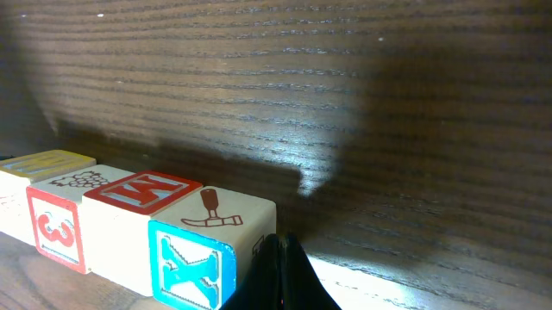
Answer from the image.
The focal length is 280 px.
Seen from the camera, the surface at (245,21) lies at a depth of 8.8 centimetres.
Seen from the camera, the surface at (321,158) lies at a depth of 8.9 centimetres.
Seen from the camera, the surface at (432,192) lies at a depth of 7.8 centimetres.
Seen from the camera, the surface at (286,147) lies at a depth of 9.2 centimetres.
Seen from the camera, the surface at (423,295) lies at a depth of 8.6 centimetres.
Seen from the camera, the surface at (296,16) lies at a depth of 8.2 centimetres.
The camera depth at the surface at (416,160) is 7.8 centimetres.
